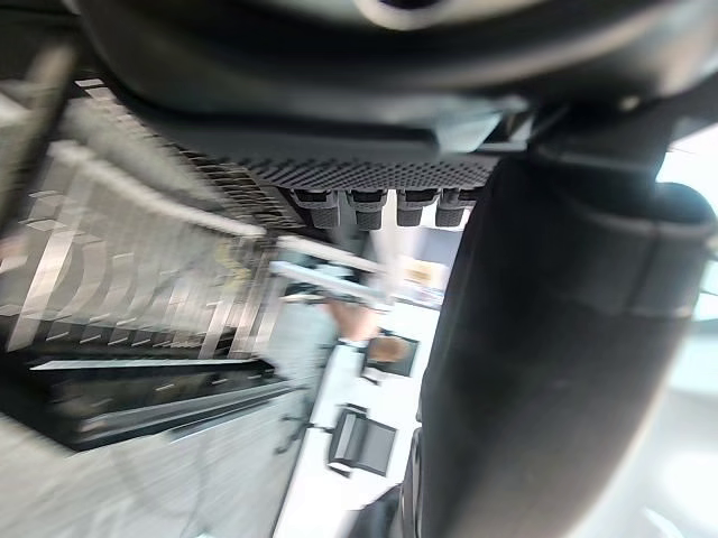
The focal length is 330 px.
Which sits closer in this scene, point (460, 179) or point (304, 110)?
point (304, 110)

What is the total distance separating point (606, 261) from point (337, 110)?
4.2 centimetres

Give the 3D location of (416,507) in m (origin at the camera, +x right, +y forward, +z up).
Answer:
(0.010, 0.083, -0.055)

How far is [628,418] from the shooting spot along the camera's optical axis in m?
0.05

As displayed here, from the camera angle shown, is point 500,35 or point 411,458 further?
point 411,458

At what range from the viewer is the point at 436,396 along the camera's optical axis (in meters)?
0.07

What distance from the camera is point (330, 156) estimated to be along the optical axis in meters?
0.06

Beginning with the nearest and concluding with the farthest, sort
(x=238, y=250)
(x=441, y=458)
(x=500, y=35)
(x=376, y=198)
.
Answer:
(x=500, y=35) → (x=441, y=458) → (x=376, y=198) → (x=238, y=250)

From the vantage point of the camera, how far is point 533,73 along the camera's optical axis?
0.04 m

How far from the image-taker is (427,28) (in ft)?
0.12

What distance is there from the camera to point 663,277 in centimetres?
4.3

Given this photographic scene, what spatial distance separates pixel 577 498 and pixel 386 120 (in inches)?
2.71

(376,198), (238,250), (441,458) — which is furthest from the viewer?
(238,250)

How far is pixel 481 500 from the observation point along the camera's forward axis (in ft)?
0.21

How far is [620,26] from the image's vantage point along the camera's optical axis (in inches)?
1.40

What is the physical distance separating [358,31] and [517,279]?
0.127 ft

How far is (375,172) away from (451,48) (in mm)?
30

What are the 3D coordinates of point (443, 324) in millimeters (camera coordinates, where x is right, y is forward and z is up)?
(14, 67, -8)

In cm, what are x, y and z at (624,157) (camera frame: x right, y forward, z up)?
(3.2, 4.3, 1.7)

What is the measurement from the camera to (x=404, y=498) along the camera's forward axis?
94 millimetres

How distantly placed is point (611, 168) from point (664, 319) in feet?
0.07

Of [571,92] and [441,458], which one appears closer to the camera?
[571,92]

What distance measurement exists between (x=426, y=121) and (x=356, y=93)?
0.035 ft
